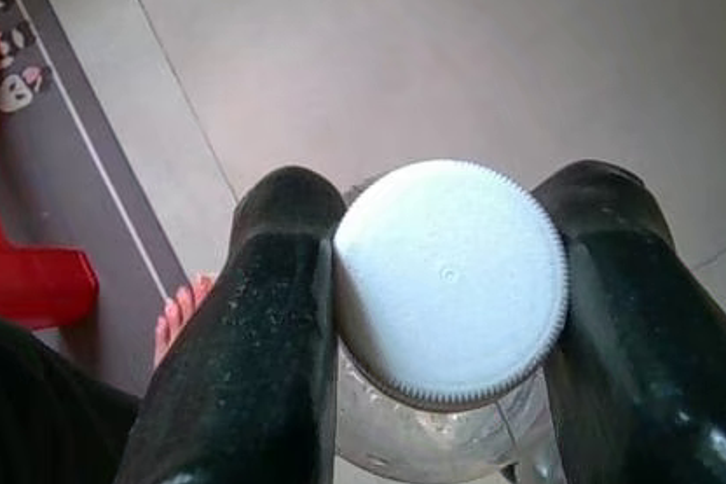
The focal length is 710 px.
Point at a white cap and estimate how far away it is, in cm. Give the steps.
Location: (449, 254)
Edge pixels: (452, 161), (452, 409)
Size in the image = 409 - 161 = 248 px
True size ≈ 2.8 cm
Depth = focal length · true size / size in the image = 710 · 2.8 / 248 = 8.0 cm
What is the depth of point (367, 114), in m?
0.683
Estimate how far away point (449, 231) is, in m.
0.079
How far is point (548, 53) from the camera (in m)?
0.662
